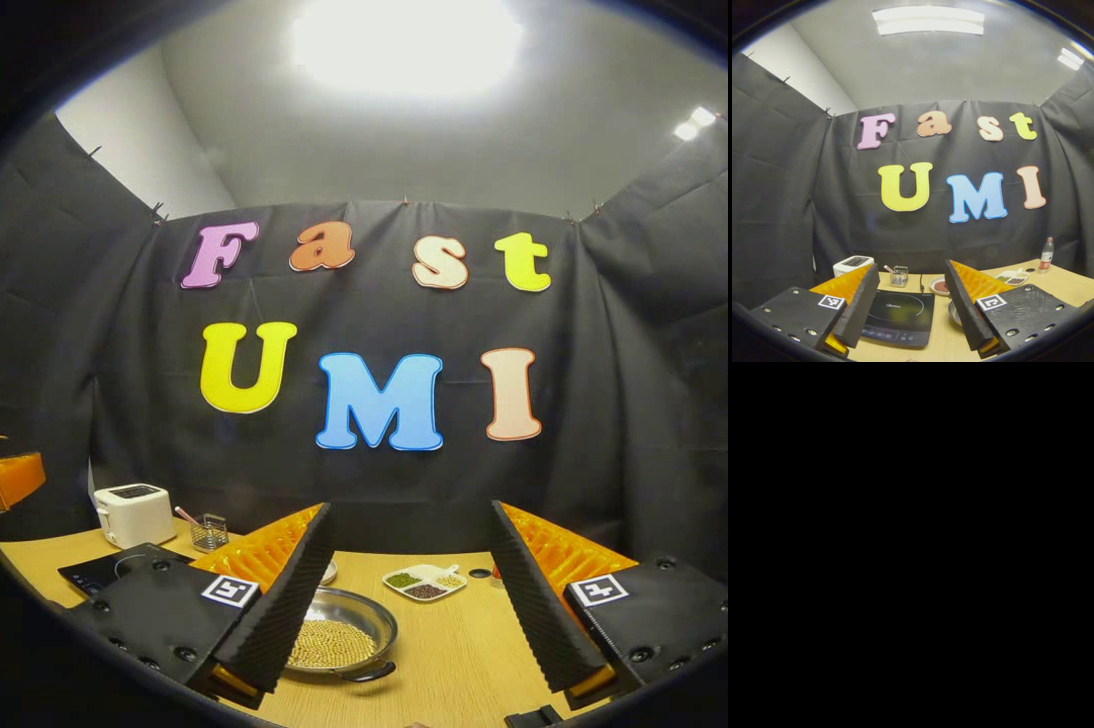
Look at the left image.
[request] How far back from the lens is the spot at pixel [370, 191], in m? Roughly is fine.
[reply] Somewhere near 2.32 m.
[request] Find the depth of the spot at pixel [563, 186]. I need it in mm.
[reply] About 1850 mm.
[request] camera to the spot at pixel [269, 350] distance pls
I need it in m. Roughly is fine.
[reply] Roughly 1.00 m from the viewpoint.
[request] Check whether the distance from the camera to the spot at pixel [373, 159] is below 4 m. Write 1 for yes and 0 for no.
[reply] 1
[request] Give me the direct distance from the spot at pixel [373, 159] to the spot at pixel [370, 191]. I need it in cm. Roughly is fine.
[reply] That's roughly 36 cm.
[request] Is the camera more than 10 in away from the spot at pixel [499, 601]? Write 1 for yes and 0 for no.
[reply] 1
